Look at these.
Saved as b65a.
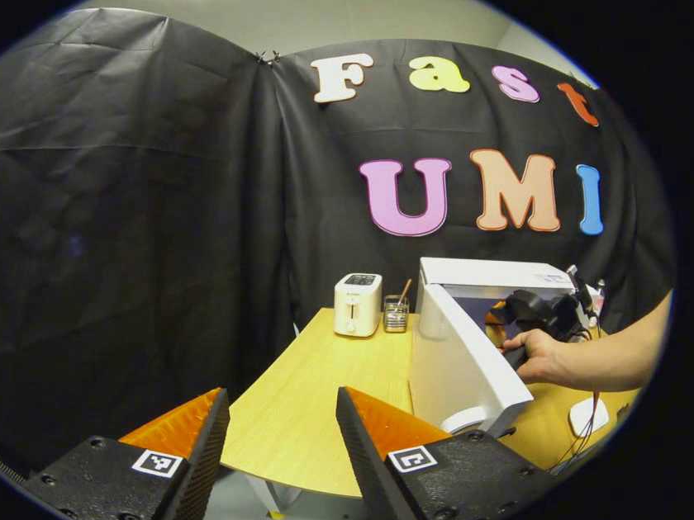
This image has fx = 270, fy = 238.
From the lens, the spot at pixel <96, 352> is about 0.277 metres away.
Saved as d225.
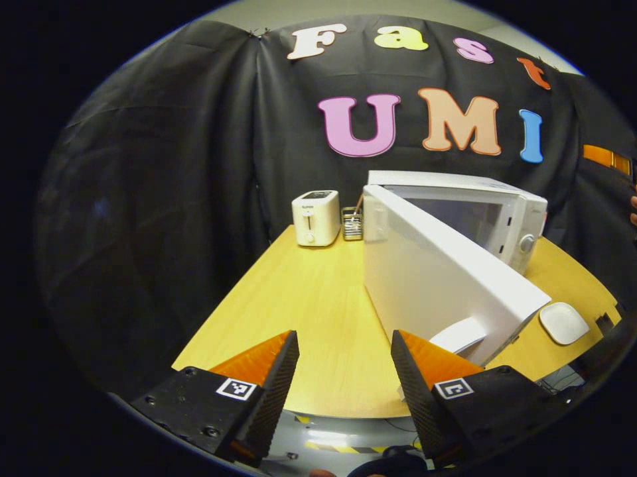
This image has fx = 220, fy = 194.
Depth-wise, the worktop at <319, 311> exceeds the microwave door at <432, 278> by 0.219 metres.
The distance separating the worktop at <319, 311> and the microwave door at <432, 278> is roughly 0.266 metres.
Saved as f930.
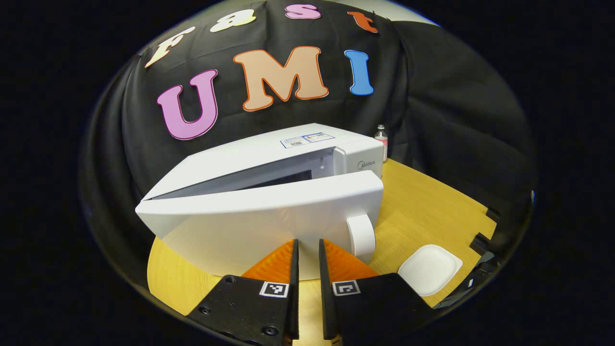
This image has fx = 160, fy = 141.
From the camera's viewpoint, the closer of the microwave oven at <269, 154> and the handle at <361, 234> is the handle.
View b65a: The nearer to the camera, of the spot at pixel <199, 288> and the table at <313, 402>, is the table at <313, 402>.
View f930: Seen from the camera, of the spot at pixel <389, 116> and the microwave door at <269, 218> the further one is the spot at pixel <389, 116>.
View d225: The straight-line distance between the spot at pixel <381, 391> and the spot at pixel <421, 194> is 0.368 metres.
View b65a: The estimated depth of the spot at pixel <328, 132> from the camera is 0.885 metres.
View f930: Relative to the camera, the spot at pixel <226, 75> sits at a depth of 0.395 metres.
